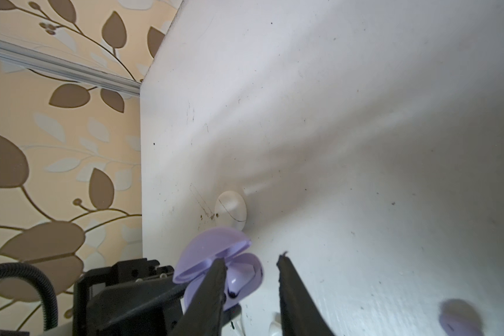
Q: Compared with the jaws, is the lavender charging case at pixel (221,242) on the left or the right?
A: left
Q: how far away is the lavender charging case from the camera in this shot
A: roughly 112 mm
